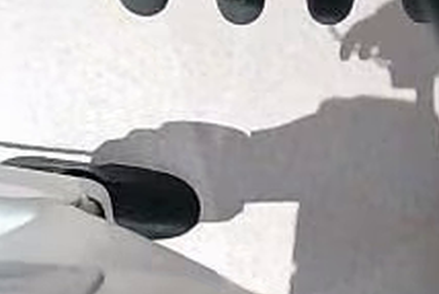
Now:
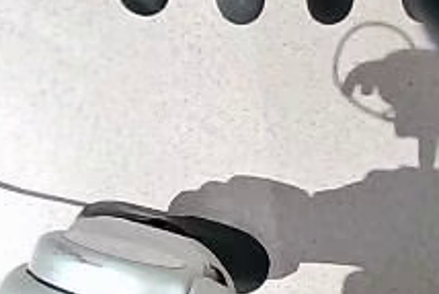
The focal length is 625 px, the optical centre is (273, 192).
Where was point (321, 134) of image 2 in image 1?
[241, 67]
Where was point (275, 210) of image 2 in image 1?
[204, 152]
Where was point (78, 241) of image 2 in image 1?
out of view
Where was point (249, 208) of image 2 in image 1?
[175, 152]
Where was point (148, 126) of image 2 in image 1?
[53, 75]
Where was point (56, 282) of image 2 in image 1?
out of view
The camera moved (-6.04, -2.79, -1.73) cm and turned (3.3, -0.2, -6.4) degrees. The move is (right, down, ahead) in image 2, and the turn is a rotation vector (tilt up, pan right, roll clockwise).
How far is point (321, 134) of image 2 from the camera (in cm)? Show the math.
Match in image 1: (241, 67)
Lens distortion: small
With the camera's turn undone = (241, 67) rotated by (-3.3, 0.2, 6.4) degrees = (255, 101)
Parallax in x = 255 - 321 = -66 px
Pixels from centre = 255 - 273 = -18 px
Depth = (focal length × move right - pixels from centre × move ahead) / parallax = (625 × (-6.04) - (-18) × (-1.73)) / (-66) = (-3775 - 31.14) / (-66) = -3806.14 / (-66) = 57.7 cm
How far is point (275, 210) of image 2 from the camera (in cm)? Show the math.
Match in image 1: (204, 152)
Lens distortion: small
With the camera's turn undone = (204, 152) rotated by (-3.3, 0.2, 6.4) degrees = (209, 181)
Parallax in x = 209 - 275 = -66 px
Pixels from centre = 209 - 273 = -64 px
Depth = (focal length × move right - pixels from centre × move ahead) / parallax = (625 × (-6.04) - (-64) × (-1.73)) / (-66) = (-3775 - 110.72) / (-66) = -3885.72 / (-66) = 58.9 cm
